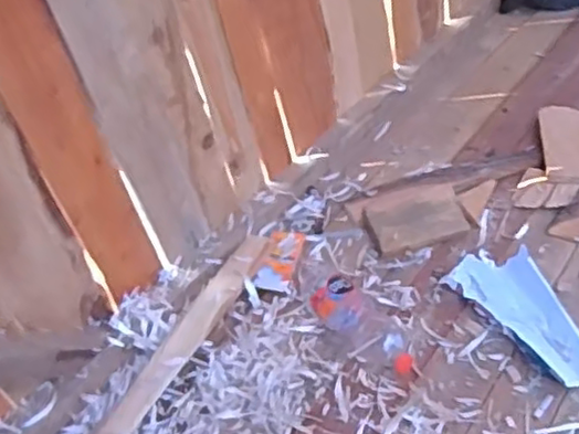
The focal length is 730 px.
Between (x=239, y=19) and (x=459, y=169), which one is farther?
(x=459, y=169)

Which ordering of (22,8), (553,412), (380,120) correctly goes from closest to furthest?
(22,8) < (553,412) < (380,120)

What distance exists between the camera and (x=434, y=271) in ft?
3.611

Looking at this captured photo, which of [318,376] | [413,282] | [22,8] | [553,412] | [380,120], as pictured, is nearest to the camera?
[22,8]

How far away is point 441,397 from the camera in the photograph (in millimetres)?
924

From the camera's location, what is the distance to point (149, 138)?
39.62 inches

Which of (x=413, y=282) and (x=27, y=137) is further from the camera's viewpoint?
(x=413, y=282)

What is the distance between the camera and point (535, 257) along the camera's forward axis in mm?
1085

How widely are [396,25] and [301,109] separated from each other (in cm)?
32.1

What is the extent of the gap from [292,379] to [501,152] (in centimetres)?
58.5

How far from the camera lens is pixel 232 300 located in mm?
1068

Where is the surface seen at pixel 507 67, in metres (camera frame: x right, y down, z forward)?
(0.450, -0.309, 1.477)

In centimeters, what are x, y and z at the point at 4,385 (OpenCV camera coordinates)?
(-32.9, 20.0, 92.0)

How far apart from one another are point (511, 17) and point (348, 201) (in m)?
0.737

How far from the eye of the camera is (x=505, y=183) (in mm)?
1193

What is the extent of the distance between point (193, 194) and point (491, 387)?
0.508 metres

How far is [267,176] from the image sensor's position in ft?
4.024

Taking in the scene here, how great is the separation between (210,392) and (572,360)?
476mm

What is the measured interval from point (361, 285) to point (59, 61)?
507 mm

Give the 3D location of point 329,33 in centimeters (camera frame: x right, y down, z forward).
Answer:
(7.1, -31.0, 125.6)

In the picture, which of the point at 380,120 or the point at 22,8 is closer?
the point at 22,8

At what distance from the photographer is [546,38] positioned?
5.116ft

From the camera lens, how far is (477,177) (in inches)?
47.64
